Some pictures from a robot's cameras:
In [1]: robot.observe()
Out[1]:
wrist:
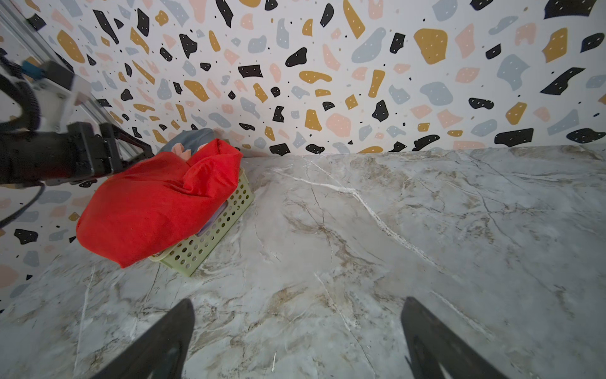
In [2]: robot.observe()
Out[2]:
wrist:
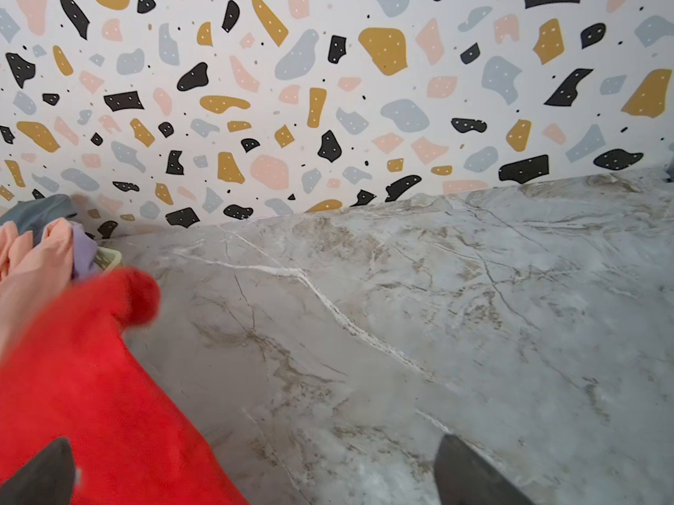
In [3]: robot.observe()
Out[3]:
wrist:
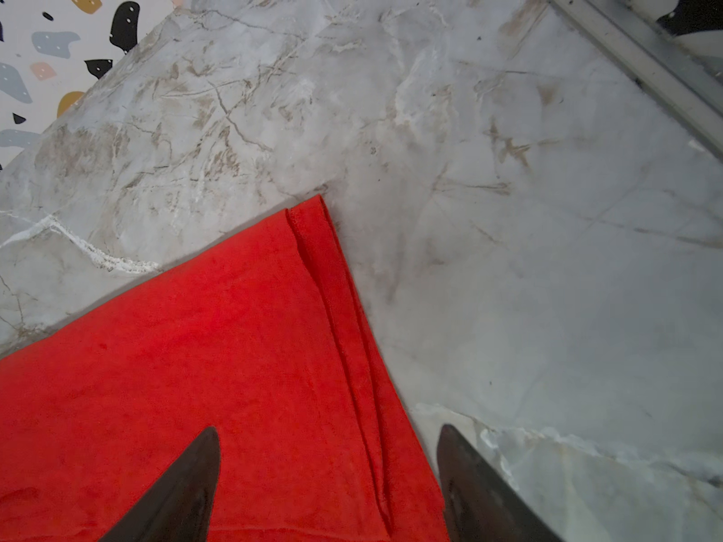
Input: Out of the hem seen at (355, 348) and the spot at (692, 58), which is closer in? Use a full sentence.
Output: Out of the hem seen at (355, 348) and the spot at (692, 58), closest to the camera is the hem seen at (355, 348).
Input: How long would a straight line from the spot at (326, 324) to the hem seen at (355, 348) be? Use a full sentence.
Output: The actual distance between the spot at (326, 324) and the hem seen at (355, 348) is close to 2.1 cm.
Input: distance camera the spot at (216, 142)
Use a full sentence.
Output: Measured from the camera, the spot at (216, 142) is 22.6 cm away.
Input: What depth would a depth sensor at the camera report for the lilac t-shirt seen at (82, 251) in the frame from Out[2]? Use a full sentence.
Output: The lilac t-shirt seen at (82, 251) in the frame from Out[2] appears at a camera distance of 38.8 cm.
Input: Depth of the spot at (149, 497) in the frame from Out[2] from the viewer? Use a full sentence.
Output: The spot at (149, 497) in the frame from Out[2] has a depth from the camera of 20.1 cm.
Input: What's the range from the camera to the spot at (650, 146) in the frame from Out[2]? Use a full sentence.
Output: The camera's distance to the spot at (650, 146) in the frame from Out[2] comes out to 52.6 cm.
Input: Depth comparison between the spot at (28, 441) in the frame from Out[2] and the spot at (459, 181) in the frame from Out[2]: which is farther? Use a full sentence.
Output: Of the two, the spot at (28, 441) in the frame from Out[2] and the spot at (459, 181) in the frame from Out[2], the farther is the spot at (459, 181) in the frame from Out[2].
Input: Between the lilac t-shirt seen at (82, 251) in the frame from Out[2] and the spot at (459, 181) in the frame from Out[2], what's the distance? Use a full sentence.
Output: The distance separating the lilac t-shirt seen at (82, 251) in the frame from Out[2] and the spot at (459, 181) in the frame from Out[2] is roughly 50.0 cm.
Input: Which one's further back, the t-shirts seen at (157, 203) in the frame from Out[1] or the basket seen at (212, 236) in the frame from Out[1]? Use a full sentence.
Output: Between the t-shirts seen at (157, 203) in the frame from Out[1] and the basket seen at (212, 236) in the frame from Out[1], the more distant from the lens is the basket.
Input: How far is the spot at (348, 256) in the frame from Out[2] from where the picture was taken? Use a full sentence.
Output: The spot at (348, 256) in the frame from Out[2] is at a depth of 47.2 cm.
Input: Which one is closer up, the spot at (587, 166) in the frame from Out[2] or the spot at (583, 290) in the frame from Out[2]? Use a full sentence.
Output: For the spot at (587, 166) in the frame from Out[2] versus the spot at (583, 290) in the frame from Out[2], closer to the camera is the spot at (583, 290) in the frame from Out[2].
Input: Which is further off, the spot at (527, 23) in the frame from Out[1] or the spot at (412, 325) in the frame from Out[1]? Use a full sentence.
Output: Ranking the spot at (527, 23) in the frame from Out[1] and the spot at (412, 325) in the frame from Out[1] by depth, the farther comes out as the spot at (527, 23) in the frame from Out[1].
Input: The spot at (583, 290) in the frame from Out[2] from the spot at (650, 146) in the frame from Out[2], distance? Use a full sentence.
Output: Taking depth into account, the spot at (583, 290) in the frame from Out[2] and the spot at (650, 146) in the frame from Out[2] are 23.3 cm apart.
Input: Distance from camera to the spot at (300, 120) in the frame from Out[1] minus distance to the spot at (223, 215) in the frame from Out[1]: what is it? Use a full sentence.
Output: The distance from the camera to the spot at (300, 120) in the frame from Out[1] exceeds that to the spot at (223, 215) in the frame from Out[1] by 9.2 cm.
